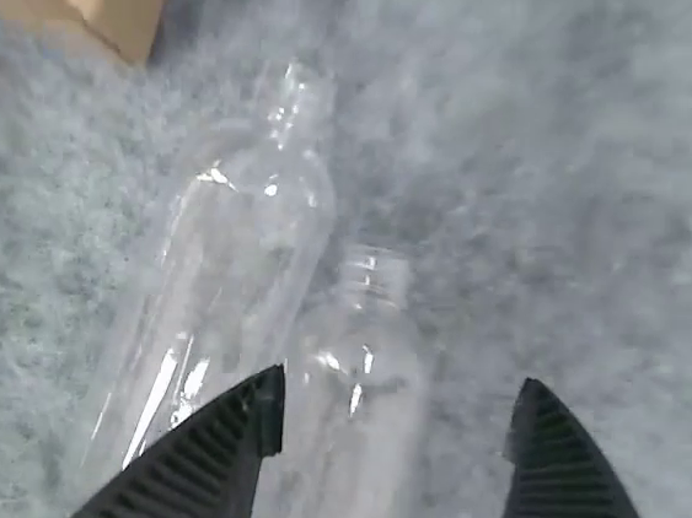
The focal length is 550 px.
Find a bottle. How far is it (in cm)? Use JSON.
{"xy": [240, 242], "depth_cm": 16.4}
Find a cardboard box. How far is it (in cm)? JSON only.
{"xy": [119, 27], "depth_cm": 13.0}
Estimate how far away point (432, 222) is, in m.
0.171
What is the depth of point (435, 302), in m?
0.177
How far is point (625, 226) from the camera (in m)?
0.181
